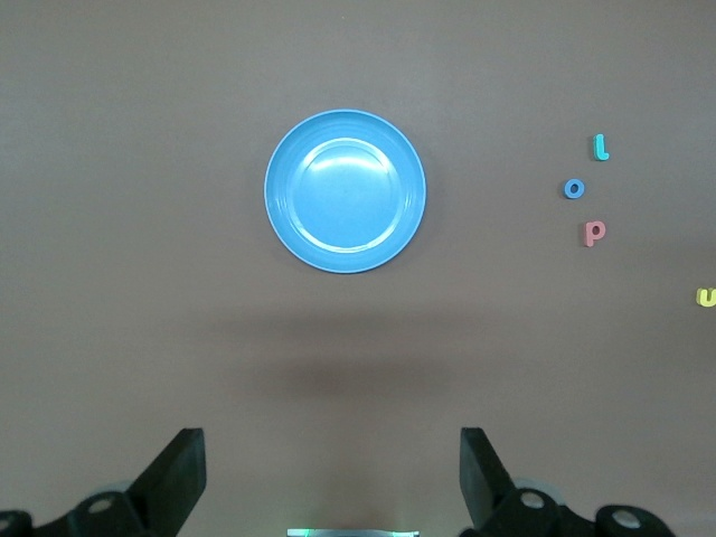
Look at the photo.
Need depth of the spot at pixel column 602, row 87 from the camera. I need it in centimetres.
53.3 centimetres
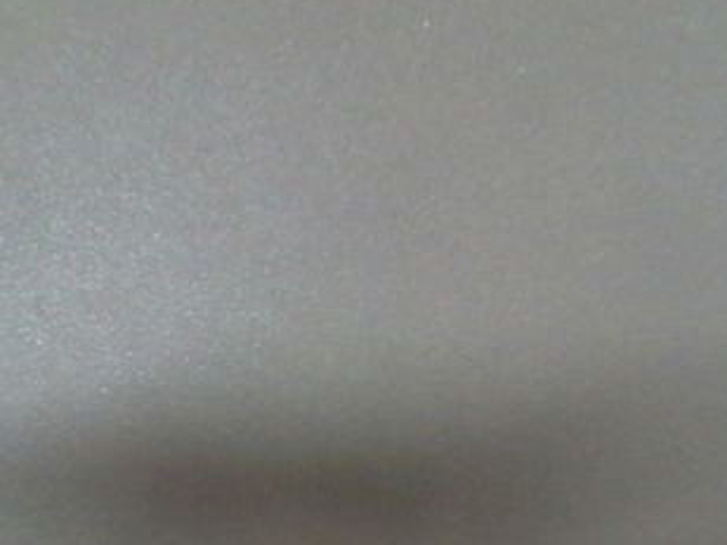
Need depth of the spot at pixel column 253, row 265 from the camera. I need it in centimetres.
16.7 centimetres
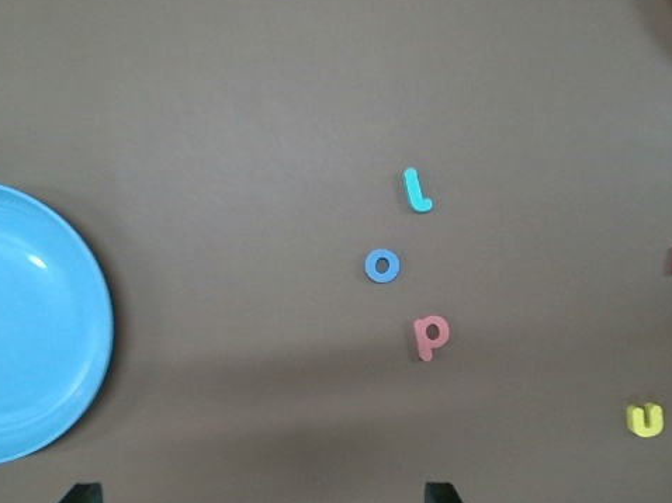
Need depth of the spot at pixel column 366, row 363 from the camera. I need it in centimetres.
40.2 centimetres
